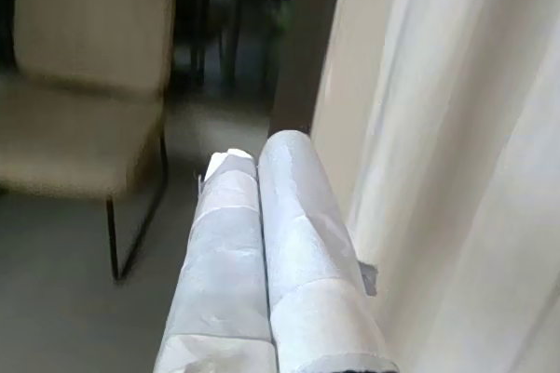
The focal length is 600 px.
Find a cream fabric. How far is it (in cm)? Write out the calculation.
Location: (91, 5)
Edges: (15, 15), (171, 35)
Apparent size = √((171 − 15)² + (35 − 15)²) = 157 px
Physical size ≈ 50.8 cm
Distance from the camera = focal length × physical size ÷ apparent size = 600 × 50.8 ÷ 157 = 194.1 cm
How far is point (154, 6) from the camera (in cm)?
184.0
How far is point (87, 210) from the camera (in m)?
2.028
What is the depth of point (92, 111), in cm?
183.3
